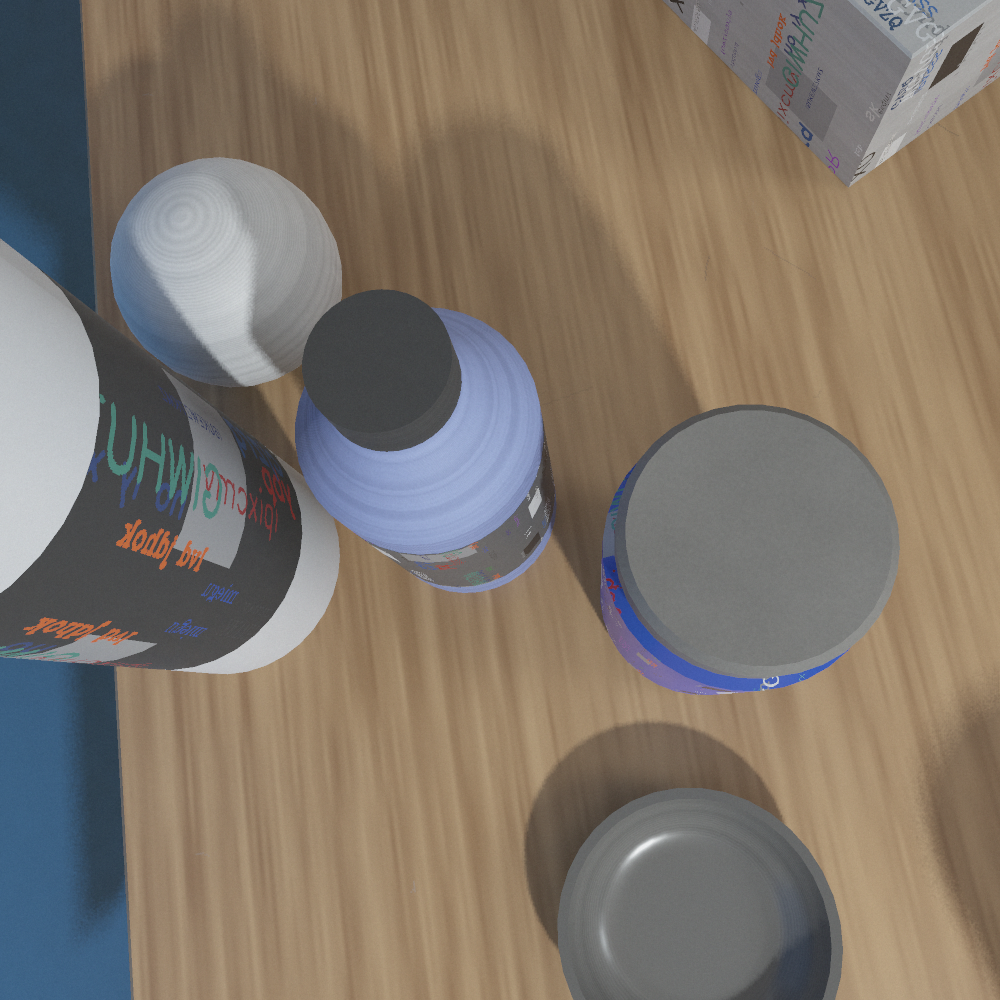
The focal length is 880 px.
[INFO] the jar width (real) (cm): 6
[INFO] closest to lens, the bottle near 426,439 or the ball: bottle
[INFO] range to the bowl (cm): 26
